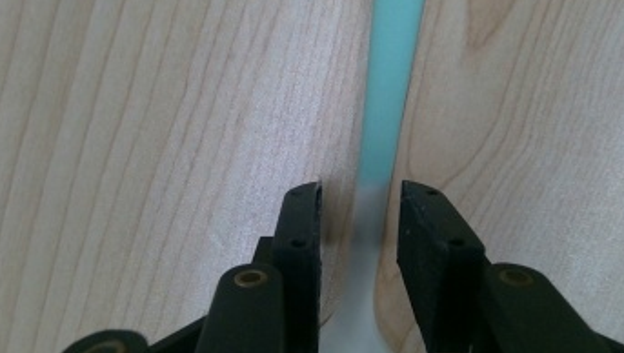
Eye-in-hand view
In camera coordinates, the spot at pixel (x=293, y=268) has a depth of 7.1 centimeters.
The camera sees the spot at pixel (x=95, y=19) at a depth of 11.9 centimeters.
The teal handle near (x=393, y=84) lies at a distance from the spot at pixel (x=140, y=30) of about 7.6 centimeters.
Taking depth into account, the spot at pixel (x=293, y=268) and the spot at pixel (x=364, y=266) are 4.9 centimeters apart.
Comparing the teal handle near (x=393, y=84) with the spot at pixel (x=548, y=297), the object at greater depth is the teal handle near (x=393, y=84).
The estimated depth of the spot at pixel (x=140, y=30) from the camera is 11.8 centimeters.
From where the picture was taken, the spot at pixel (x=615, y=71) is about 10.4 centimeters away.
